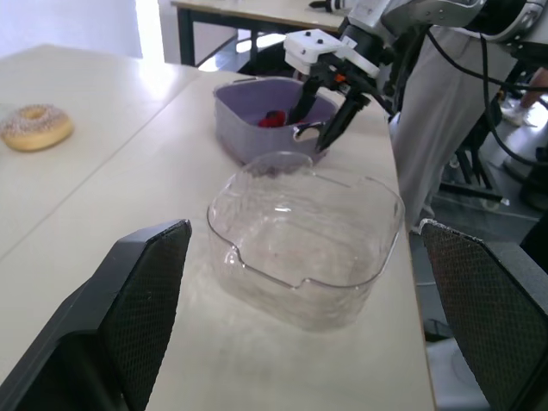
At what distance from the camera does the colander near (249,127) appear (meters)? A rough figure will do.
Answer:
The colander near (249,127) sits 0.40 m from the camera.
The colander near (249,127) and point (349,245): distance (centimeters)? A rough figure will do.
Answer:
The vector from the colander near (249,127) to point (349,245) has a length of 18 cm.
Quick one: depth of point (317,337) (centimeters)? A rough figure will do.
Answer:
From the viewpoint of this photo, point (317,337) is 28 cm away.
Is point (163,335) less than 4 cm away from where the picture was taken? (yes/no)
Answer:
no
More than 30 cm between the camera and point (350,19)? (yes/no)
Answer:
yes
